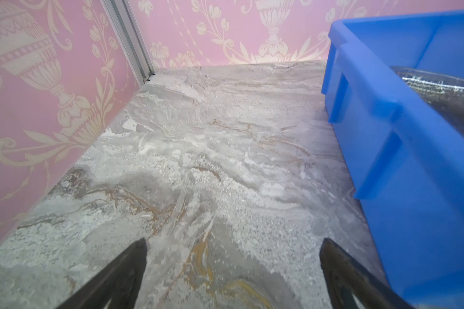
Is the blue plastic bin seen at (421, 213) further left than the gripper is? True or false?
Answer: false
